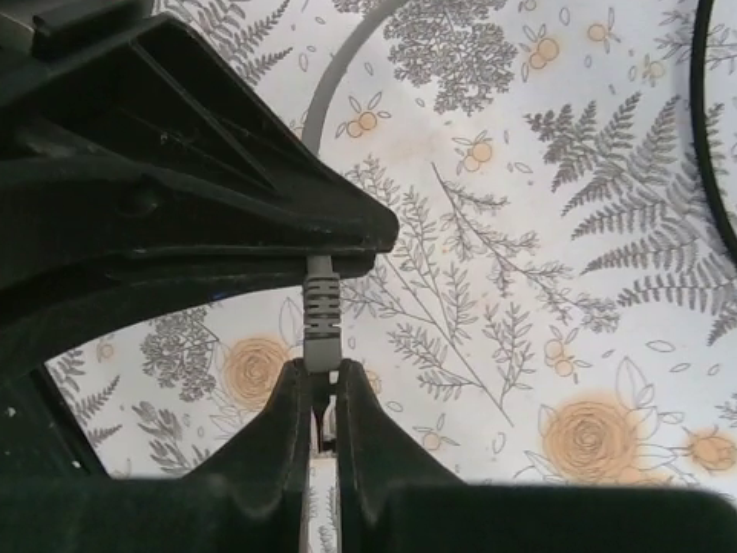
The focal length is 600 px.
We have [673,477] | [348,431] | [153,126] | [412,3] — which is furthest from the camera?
[412,3]

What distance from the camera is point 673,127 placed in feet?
0.983

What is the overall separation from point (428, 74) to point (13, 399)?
30.0 cm

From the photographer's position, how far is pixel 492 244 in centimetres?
30.8

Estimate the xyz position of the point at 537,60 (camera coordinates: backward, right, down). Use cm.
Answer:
(-30.9, 8.4, -10.8)

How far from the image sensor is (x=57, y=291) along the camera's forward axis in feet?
0.361

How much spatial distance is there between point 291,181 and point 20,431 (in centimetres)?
29.1

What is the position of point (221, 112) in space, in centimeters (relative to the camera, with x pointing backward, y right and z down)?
(-15.2, -3.7, -4.2)

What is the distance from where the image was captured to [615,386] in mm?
299

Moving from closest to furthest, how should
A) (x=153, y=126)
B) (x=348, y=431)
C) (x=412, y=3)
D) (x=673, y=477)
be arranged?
(x=348, y=431)
(x=153, y=126)
(x=673, y=477)
(x=412, y=3)

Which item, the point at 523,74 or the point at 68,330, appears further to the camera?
the point at 523,74

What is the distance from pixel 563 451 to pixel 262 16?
0.276m

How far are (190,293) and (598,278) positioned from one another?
0.745 feet

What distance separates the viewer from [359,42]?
32.1 centimetres

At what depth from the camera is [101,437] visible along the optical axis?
332 millimetres

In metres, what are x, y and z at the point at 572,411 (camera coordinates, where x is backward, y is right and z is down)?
(-0.301, 0.100, 0.067)

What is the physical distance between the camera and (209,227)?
0.122 metres

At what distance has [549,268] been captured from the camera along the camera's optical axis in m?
0.305

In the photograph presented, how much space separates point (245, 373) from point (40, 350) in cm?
21.5

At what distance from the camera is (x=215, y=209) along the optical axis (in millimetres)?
119

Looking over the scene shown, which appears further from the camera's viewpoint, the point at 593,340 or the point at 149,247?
the point at 593,340

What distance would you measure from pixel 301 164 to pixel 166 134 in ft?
0.120

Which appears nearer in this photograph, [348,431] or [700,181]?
[348,431]
